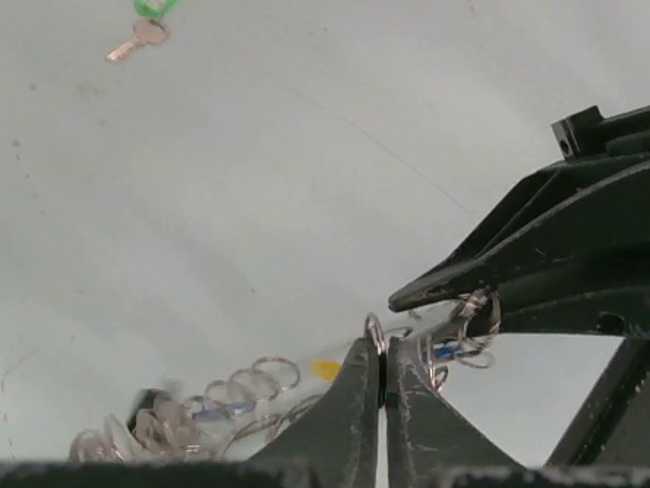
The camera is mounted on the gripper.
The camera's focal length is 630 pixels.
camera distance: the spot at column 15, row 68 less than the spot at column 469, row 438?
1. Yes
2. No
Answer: 2
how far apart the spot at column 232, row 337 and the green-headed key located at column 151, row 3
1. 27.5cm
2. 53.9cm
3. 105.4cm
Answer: 1
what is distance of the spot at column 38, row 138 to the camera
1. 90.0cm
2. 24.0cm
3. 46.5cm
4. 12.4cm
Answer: 3
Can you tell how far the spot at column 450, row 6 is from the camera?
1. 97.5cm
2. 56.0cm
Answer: 2
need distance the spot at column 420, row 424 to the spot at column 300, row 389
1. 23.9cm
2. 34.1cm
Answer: 2
